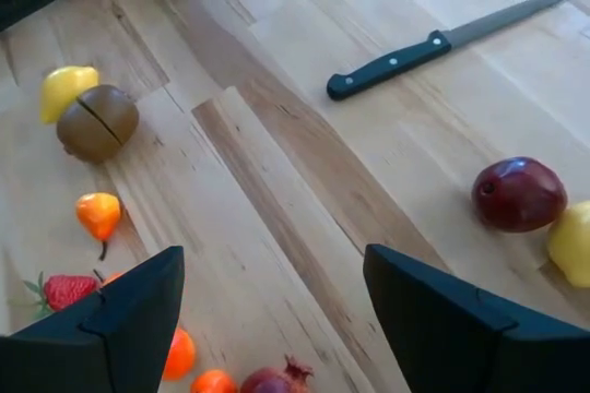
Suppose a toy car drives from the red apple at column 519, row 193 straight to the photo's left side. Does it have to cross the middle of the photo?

yes

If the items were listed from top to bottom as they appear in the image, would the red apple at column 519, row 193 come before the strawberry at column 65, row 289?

yes

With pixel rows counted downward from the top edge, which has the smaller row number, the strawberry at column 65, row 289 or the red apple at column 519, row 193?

the red apple

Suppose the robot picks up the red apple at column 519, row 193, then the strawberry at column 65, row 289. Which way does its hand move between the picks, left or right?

left

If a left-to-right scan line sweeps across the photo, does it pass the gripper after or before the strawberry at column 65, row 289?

after

